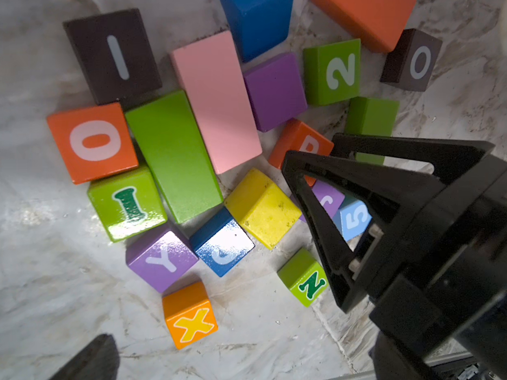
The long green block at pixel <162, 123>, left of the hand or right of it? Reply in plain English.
Aligning the TCP with the long green block at pixel <162, 123> requires a shift to the left.
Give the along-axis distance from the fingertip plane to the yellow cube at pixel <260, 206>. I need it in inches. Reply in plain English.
The axial distance from the jaws to the yellow cube at pixel <260, 206> is 2.6 in.
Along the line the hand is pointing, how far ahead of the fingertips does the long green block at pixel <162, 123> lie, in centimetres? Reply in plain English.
Moving straight along its axis, the tool tip reaches the level of the long green block at pixel <162, 123> after 6.5 cm.
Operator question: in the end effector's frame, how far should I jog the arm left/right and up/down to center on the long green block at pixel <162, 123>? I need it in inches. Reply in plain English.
The in-plane displacement from the gripper axis to the long green block at pixel <162, 123> amounts to 1.5 in left and 2.2 in up.
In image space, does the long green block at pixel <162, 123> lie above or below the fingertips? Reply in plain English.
The long green block at pixel <162, 123> appears above the fingertips in the picture.
